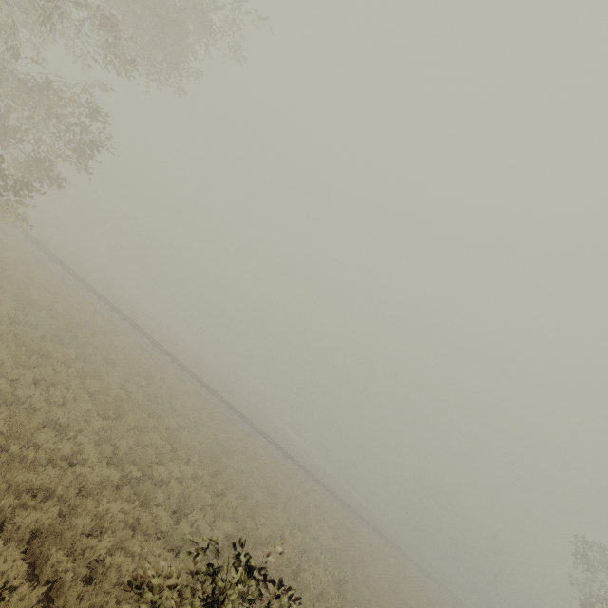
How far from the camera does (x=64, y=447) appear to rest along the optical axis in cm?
751

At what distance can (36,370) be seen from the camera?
9688 mm

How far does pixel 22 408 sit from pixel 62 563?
4602 mm

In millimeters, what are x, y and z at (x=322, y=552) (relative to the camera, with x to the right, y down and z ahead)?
(901, 12079, 14781)

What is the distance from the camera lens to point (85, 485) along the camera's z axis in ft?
25.2

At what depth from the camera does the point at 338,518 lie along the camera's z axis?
24312 millimetres

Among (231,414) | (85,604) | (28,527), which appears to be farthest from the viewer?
(231,414)

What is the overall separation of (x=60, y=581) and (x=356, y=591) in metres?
15.4

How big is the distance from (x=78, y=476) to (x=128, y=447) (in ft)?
10.1

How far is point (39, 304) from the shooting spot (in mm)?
14977

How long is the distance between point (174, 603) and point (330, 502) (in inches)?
1187

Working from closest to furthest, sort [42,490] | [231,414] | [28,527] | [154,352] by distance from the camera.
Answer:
[28,527]
[42,490]
[154,352]
[231,414]

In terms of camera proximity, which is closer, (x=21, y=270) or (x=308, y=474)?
(x=21, y=270)

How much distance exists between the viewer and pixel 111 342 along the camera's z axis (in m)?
18.8

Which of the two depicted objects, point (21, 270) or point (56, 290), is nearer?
point (21, 270)

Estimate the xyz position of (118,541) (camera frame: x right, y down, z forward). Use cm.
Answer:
(-393, 501, 643)

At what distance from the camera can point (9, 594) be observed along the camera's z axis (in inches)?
184

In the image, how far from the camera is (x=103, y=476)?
762cm

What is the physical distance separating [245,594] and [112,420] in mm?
9595

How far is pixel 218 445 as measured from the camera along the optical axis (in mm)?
17047

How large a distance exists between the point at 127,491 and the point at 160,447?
3.23 m

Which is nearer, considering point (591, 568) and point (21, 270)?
point (21, 270)
